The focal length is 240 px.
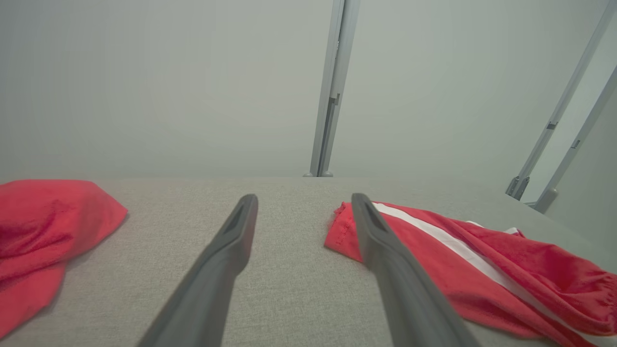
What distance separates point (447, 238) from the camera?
273 millimetres

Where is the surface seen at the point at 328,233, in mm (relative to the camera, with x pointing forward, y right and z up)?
(289, 24, -64)

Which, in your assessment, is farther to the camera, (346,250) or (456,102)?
(456,102)

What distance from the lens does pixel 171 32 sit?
0.514 metres

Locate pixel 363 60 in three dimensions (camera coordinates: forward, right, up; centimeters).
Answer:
(67.3, 15.6, 34.8)

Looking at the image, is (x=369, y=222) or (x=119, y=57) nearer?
(x=369, y=222)

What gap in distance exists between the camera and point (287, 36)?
0.586 m

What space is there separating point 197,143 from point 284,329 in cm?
57.5

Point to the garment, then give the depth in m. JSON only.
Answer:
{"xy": [476, 260], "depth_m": 0.249}

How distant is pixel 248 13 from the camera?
540 millimetres

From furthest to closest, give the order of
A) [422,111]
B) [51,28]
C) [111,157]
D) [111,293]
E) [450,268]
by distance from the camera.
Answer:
[422,111]
[111,157]
[51,28]
[450,268]
[111,293]

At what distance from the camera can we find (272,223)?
12.48 inches

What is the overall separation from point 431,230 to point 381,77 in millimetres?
570

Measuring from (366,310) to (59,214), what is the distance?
0.308 m

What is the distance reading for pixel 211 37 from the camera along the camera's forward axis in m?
0.541

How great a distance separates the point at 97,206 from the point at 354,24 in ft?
2.228

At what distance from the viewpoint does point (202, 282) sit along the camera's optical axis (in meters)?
0.061

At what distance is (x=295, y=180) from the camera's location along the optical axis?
18.19 inches
